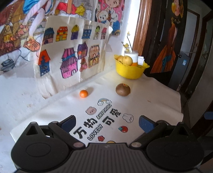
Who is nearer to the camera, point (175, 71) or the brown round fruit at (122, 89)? brown round fruit at (122, 89)
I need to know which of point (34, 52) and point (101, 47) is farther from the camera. point (101, 47)
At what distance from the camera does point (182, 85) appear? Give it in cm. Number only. 198.0
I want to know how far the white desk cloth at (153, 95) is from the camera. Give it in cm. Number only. 46.9
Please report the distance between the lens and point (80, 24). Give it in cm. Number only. 27.4
